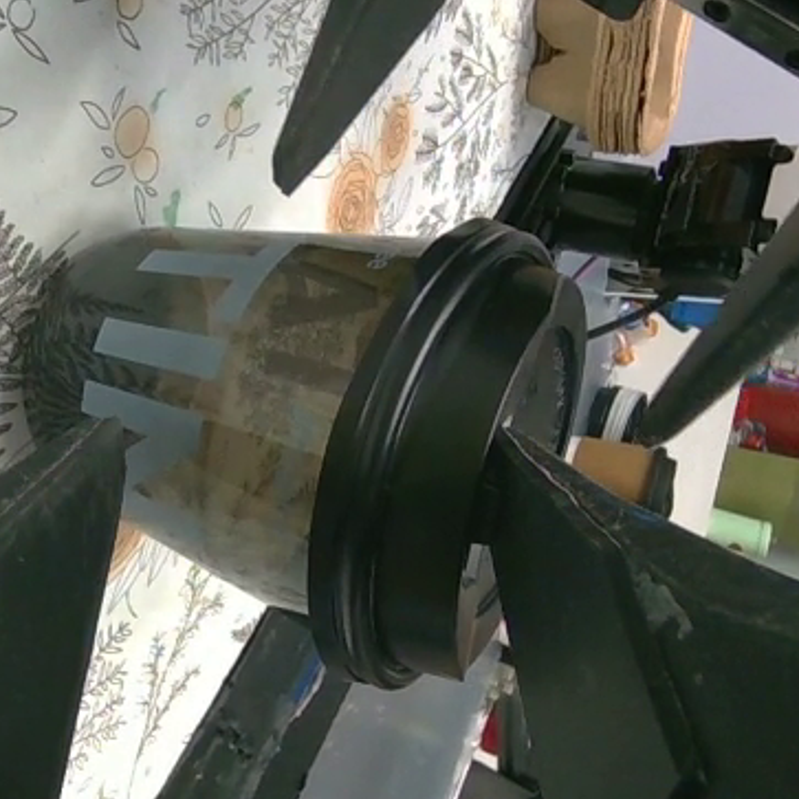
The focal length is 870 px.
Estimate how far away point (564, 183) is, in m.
0.554
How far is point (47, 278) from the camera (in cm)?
19.1
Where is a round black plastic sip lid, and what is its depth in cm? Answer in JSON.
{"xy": [474, 351], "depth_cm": 13.5}
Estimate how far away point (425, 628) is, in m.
0.136
